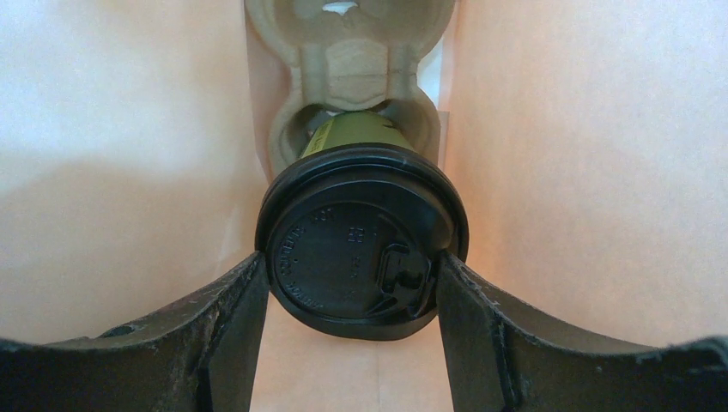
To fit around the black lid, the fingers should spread 8.1 cm.
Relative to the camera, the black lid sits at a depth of 13.3 cm.
